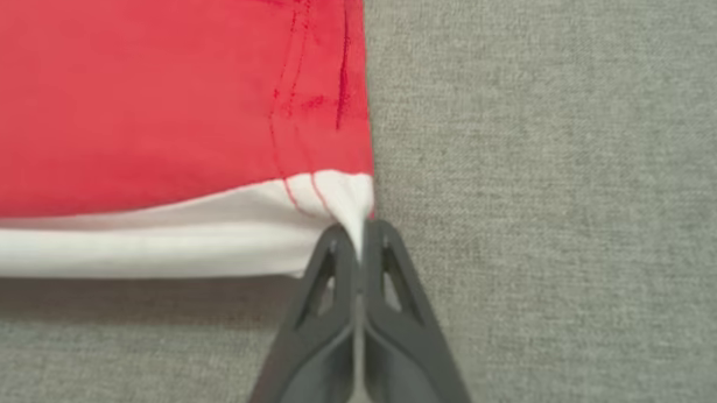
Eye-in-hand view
* **camera range to the spot at (x=188, y=2) (mm):** 194
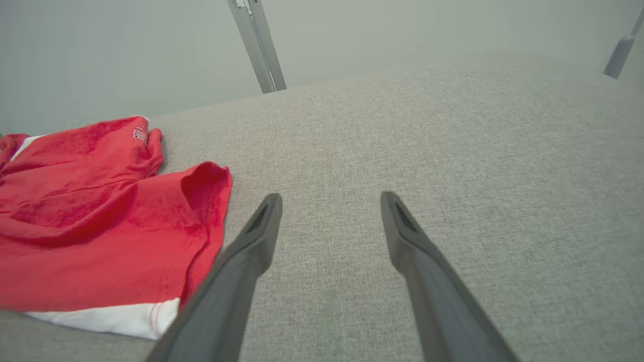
* **camera range to the spot at (x=443, y=232) (mm):** 158
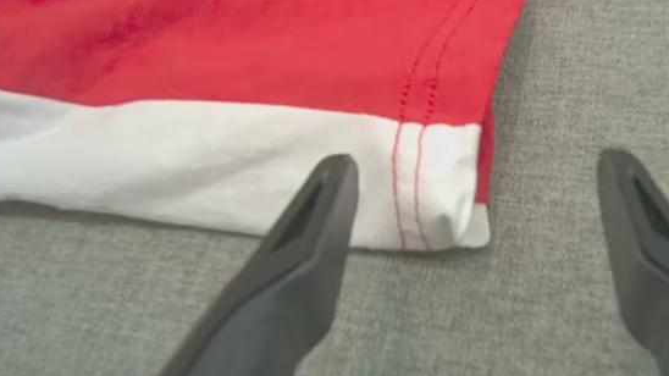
* **camera range to the spot at (x=137, y=50) (mm):** 160
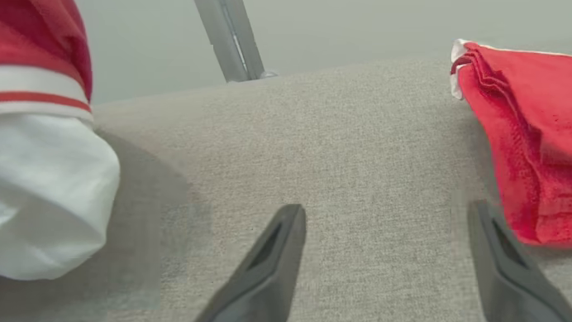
* **camera range to the spot at (x=267, y=278) (mm):** 82
